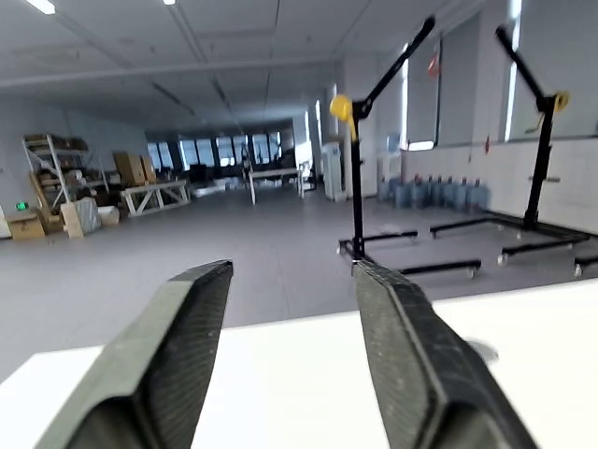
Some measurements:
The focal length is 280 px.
[request] Farther one, the point at [567, 352] or the point at [404, 318]? Tell me briefly.
[reply] The point at [567, 352].
[request] Let me know the depth of the point at [541, 371]. [inches] No need to be exact. Answer in a sentence.
[reply] It's 14 inches away.
[request] Estimate depth: the point at [170, 378]. [inches] No need to be exact. Answer in a sentence.
[reply] I'd estimate 2 inches.
[request] Can you tell how far the point at [392, 326] is from the camera in inches? No need to be exact. Answer in a sentence.
[reply] That's 3 inches.
[request] From the camera, how far is the point at [155, 297] in inches? No need to be exact. Tell me briefly.
[reply] 3 inches from the camera.
